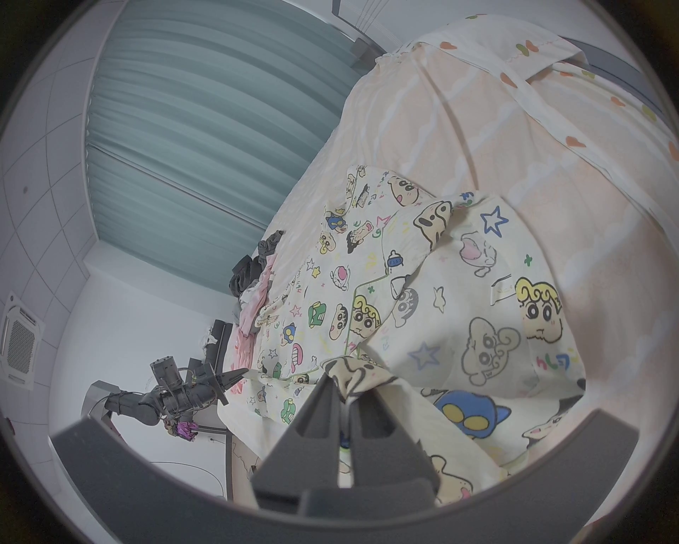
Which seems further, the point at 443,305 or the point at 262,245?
the point at 262,245

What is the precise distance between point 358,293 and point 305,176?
1.014 m

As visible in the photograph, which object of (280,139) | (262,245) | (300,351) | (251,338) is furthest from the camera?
(280,139)

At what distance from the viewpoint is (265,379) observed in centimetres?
35.6

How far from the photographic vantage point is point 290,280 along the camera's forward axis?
50.3 centimetres

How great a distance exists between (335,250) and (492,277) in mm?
253

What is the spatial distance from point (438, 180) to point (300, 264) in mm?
389

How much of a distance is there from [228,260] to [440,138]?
2.426 metres

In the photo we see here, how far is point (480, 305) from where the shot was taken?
11.1 centimetres

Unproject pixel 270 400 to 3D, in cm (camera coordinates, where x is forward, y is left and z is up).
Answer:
(31.8, 14.4, -26.3)

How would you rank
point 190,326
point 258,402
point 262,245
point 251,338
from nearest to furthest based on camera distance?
1. point 258,402
2. point 251,338
3. point 262,245
4. point 190,326

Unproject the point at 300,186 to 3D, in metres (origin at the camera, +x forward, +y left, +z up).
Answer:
(0.999, 0.227, 0.505)

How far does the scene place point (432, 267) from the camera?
153mm

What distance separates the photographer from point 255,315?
1.906ft

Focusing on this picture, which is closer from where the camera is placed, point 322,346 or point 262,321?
point 322,346

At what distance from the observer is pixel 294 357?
0.990 ft

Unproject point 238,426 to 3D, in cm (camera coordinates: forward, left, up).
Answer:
(48.3, 36.5, -55.2)

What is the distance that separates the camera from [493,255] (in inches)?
4.71

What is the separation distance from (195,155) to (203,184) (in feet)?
0.918

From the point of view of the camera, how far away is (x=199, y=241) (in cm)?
177.4

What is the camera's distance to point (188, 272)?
216.6 cm

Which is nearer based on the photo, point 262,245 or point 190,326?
point 262,245

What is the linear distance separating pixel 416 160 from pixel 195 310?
304.5 cm
